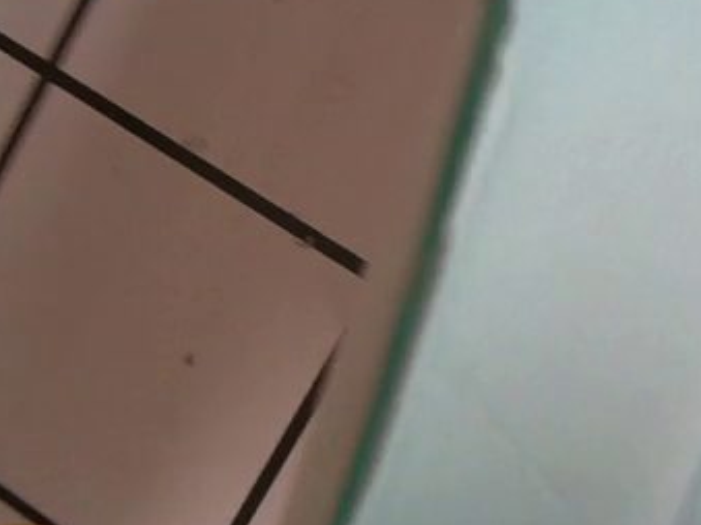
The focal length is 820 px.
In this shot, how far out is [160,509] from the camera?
0.21 meters

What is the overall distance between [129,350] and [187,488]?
0.04 metres

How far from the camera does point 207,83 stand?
7.95 inches

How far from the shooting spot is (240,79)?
19.9 centimetres

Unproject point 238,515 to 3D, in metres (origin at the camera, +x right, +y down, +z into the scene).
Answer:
(-0.027, 0.062, 0.202)

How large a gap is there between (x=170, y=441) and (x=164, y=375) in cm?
1.6

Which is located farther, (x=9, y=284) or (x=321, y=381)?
(x=9, y=284)

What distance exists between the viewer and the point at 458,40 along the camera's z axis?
184 mm

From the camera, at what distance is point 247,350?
0.657 ft

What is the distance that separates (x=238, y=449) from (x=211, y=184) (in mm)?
64

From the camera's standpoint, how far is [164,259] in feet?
0.68

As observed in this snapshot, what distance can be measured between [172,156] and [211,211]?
0.67 inches

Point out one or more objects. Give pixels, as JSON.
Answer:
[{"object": "long aqua panel", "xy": [662, 249]}]

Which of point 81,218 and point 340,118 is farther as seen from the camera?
point 81,218

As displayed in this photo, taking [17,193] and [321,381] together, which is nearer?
[321,381]

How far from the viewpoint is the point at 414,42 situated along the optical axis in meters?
0.19

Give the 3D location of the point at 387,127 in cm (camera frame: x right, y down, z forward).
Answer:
(0.9, -3.1, 18.9)

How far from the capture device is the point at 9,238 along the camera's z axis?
21.9cm
